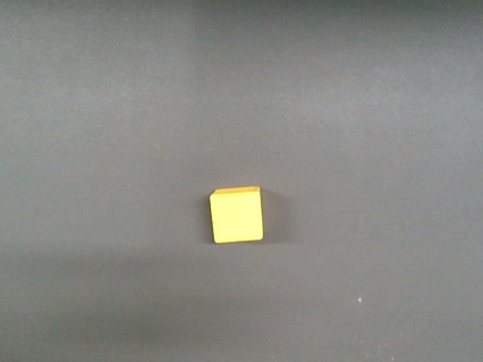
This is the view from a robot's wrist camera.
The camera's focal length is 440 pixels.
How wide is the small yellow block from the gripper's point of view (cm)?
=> 4.9 cm
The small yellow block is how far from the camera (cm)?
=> 44.4 cm
